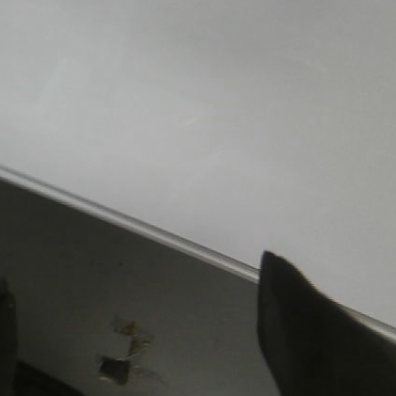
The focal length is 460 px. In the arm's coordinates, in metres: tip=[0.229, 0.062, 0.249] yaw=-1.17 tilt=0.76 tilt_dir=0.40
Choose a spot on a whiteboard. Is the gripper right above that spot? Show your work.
Whiteboard: pixel (162, 77)
Where the gripper would land: (144, 373)
Error right in the image ≈ 0.020 m
Error up in the image ≈ 0.188 m
Image right, in the arm's axes = (cos(yaw), sin(yaw)) = (cos(-1.17), sin(-1.17)) = (0.390, -0.921)
Image up, in the arm's axes = (-sin(yaw), cos(yaw)) = (0.921, 0.390)
Move = error right × image right + error up × image up = 0.020 × (0.390, -0.921) + 0.188 × (0.921, 0.390) = (0.181, 0.055) m
New position = tip + move = (0.229, 0.062) + (0.181, 0.055) = (0.410, 0.117) m
Distance to move = √(0.181² + 0.055²) = 0.189 m
Lined up (within 0.02 m)? 0.189 ≥ 0.02, so no
